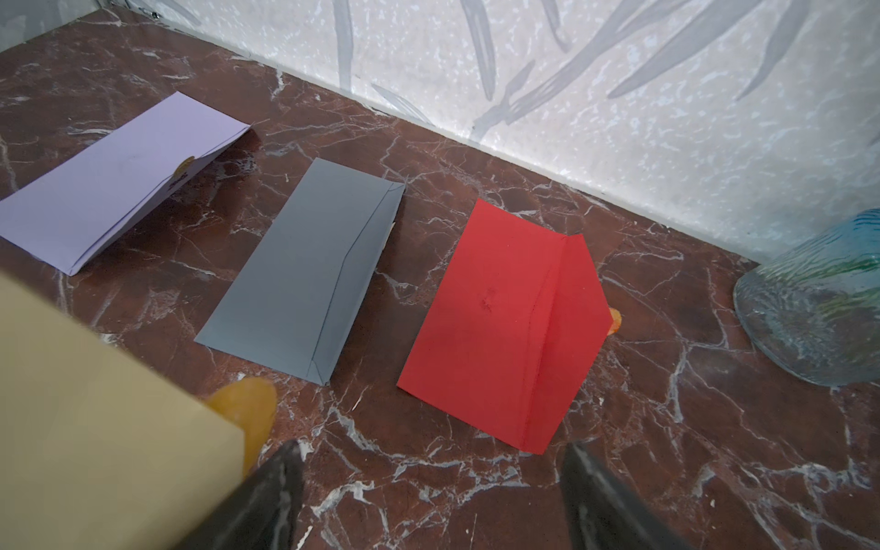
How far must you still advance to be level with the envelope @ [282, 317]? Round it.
0.16 metres.
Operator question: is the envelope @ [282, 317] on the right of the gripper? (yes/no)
No.
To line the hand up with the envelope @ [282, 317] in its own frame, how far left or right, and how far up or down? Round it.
Left by 0.13 metres, then down by 0.06 metres.
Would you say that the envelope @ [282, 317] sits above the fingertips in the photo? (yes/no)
Yes.
